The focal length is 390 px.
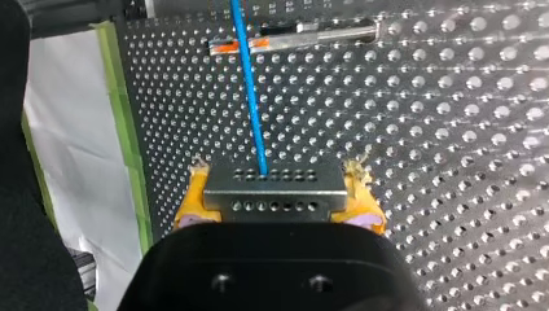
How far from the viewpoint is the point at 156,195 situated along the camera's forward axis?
0.606m

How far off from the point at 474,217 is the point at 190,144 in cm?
34.1

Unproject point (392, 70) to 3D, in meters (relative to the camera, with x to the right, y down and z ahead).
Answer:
(0.098, -0.072, 0.316)

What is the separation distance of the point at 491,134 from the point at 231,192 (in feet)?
0.806

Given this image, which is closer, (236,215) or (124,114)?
(236,215)

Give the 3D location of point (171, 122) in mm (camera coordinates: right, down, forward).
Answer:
(-136, -50, 522)

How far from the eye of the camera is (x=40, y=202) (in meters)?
0.897

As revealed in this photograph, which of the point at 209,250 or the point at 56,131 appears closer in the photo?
the point at 209,250

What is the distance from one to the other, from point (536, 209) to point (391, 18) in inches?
7.01

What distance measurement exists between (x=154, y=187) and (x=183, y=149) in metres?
0.113

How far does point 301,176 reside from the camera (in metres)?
0.119

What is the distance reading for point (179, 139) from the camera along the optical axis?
52.3 centimetres

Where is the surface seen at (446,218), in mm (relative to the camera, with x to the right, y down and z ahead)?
(146, 49, 328)

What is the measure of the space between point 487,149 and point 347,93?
0.395 ft

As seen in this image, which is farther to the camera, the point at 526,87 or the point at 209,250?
the point at 526,87

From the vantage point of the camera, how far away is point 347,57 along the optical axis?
0.336 metres

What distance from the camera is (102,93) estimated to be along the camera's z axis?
607mm

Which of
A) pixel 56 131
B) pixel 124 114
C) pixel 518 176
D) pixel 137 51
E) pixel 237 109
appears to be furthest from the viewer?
pixel 56 131

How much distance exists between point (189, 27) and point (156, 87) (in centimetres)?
11.0

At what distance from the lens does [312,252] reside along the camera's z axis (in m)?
0.080

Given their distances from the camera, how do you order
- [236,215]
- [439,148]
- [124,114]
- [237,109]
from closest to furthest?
[236,215], [439,148], [237,109], [124,114]

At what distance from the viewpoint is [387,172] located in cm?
34.9

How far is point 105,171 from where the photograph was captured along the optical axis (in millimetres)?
688
